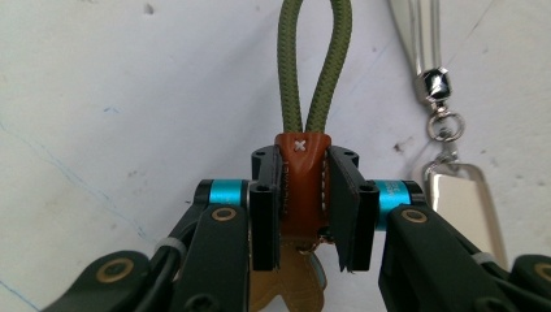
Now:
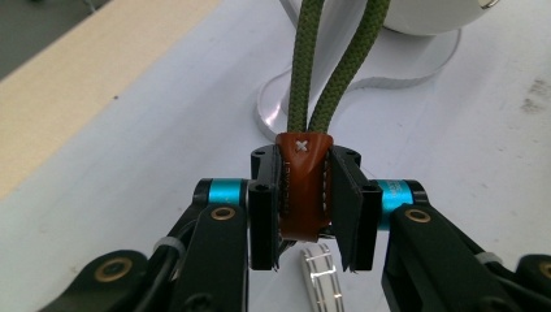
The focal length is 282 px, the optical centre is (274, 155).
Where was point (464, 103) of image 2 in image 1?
out of view
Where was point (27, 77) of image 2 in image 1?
out of view
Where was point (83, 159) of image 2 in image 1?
out of view
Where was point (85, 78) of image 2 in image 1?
out of view
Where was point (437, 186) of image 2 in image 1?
out of view
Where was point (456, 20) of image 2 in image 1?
out of view
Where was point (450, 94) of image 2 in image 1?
out of view
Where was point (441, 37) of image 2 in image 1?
out of view
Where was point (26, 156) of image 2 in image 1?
out of view
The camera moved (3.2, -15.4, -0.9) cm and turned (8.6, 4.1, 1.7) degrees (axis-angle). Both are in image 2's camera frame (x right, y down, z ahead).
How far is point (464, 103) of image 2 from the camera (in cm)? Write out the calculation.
Same point in image 1: out of view, so can't triangulate
Depth by eye ~ 26.2 cm
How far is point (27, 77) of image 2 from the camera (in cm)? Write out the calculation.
Same point in image 1: out of view, so can't triangulate
Depth by eye ~ 22.3 cm
